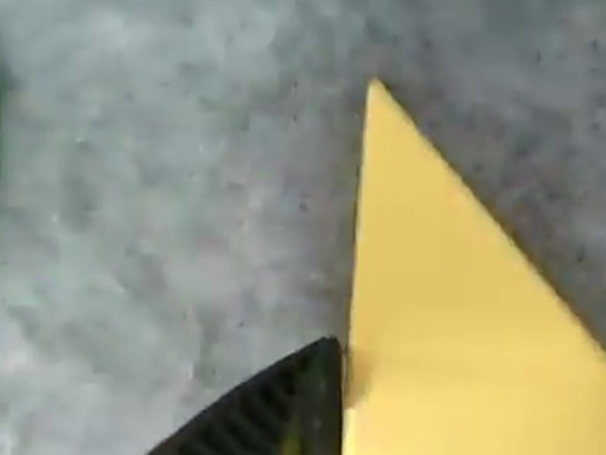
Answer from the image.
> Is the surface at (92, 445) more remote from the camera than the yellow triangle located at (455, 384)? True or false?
True
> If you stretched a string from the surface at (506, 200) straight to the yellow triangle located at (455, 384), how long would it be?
~2.9cm
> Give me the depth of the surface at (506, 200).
~11.8cm
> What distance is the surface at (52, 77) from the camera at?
~12.1cm
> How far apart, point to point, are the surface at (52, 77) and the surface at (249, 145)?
~3.0cm
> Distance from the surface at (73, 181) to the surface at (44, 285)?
~1.9cm
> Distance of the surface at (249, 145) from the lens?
~12.0cm
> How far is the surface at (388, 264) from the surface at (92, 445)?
~6.4cm
